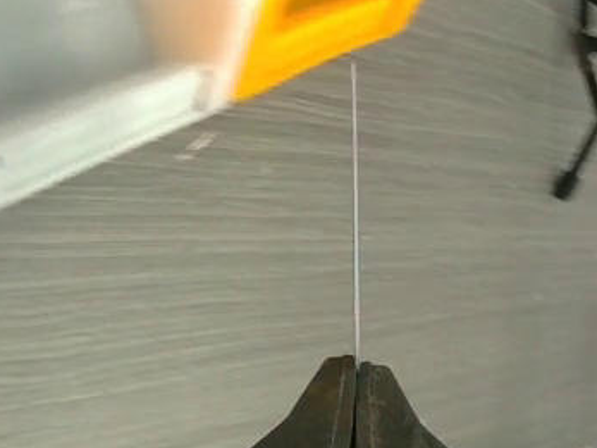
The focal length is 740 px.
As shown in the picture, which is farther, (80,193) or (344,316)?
(344,316)

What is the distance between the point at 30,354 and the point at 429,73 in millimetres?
282

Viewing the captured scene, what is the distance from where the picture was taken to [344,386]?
0.391 ft

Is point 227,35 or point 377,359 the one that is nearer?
point 227,35

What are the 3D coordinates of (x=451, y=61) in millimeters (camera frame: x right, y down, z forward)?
(98, -103, 474)

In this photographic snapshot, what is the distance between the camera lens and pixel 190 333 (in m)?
0.363

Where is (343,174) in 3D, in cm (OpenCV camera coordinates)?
(2.6, -2.7, 42.0)

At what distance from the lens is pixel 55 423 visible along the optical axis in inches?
12.76

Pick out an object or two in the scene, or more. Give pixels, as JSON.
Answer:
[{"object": "card", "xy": [355, 204]}]

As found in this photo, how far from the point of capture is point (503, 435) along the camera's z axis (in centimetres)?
53.3

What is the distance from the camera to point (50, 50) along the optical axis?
0.314 metres

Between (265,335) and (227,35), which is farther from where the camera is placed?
(265,335)

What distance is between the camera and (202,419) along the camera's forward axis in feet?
1.214

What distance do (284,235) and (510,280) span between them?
0.210 metres

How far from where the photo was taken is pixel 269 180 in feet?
1.273

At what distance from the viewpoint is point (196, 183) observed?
1.188ft

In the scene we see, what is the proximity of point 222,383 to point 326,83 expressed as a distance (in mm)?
168

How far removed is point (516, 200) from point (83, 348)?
12.83 inches
